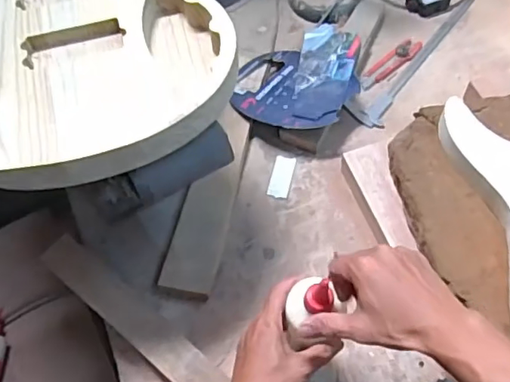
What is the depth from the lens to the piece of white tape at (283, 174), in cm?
86.8
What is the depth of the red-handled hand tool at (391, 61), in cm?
98.8
